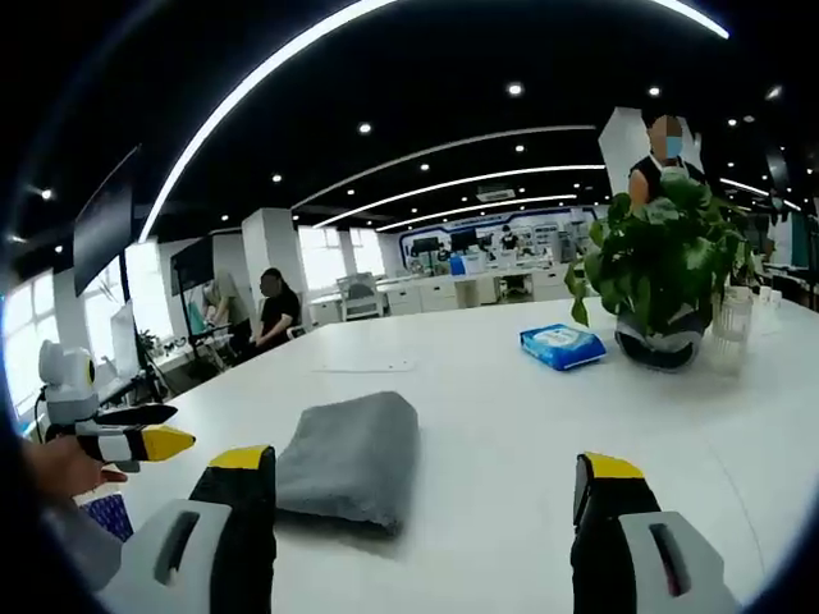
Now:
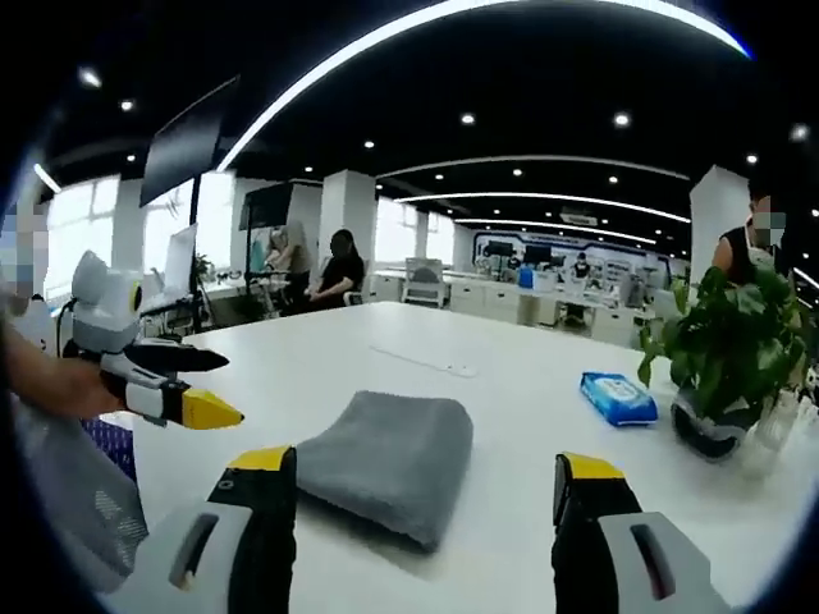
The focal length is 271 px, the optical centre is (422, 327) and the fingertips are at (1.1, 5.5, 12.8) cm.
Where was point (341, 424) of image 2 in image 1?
[294, 442]
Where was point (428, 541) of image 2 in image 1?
[389, 522]
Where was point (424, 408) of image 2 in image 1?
[364, 406]
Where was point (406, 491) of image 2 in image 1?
[359, 482]
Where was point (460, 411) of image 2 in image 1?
[398, 399]
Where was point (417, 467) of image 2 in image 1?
[367, 458]
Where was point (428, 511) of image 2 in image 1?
[382, 495]
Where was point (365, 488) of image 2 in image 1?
[322, 488]
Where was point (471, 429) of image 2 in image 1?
[413, 413]
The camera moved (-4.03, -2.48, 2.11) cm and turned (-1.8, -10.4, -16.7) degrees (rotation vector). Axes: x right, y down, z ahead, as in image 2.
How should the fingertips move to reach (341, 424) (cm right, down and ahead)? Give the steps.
In image 1: (294, 442)
Lens distortion: too large to triangulate
Depth by eye ≈ 29.4 cm
Right of the camera ≈ -9.5 cm
Down from the camera ≈ 11.4 cm
From the fingertips = (right, down, depth) − fingertips = (-9.5, 11.4, 29.4) − (1.1, 5.5, 12.8) = (-10.6, 5.9, 16.6) cm
Between the fingers? no
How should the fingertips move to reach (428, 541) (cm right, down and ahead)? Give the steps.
In image 1: (389, 522)
Lens distortion: too large to triangulate
Depth by eye ≈ 16.0 cm
Right of the camera ≈ 0.5 cm
Down from the camera ≈ 16.5 cm
From the fingertips = (right, down, depth) − fingertips = (0.5, 16.5, 16.0) − (1.1, 5.5, 12.8) = (-0.6, 11.0, 3.2) cm
Between the fingers? no
